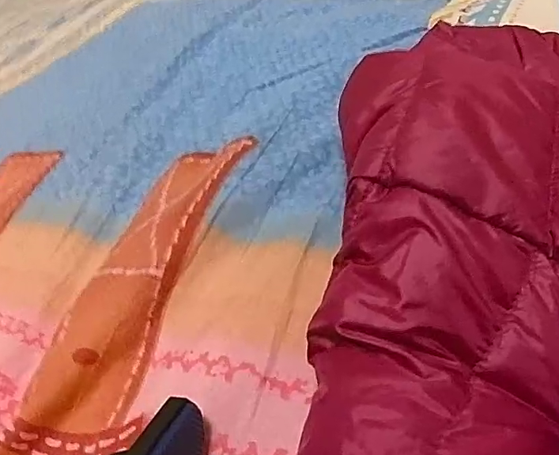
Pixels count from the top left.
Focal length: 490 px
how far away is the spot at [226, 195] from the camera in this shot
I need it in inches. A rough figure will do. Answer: 7 inches
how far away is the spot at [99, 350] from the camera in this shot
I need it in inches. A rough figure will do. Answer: 5 inches
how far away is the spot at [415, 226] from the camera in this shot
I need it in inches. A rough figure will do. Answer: 4 inches
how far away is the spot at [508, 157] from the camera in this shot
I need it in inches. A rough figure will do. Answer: 5 inches
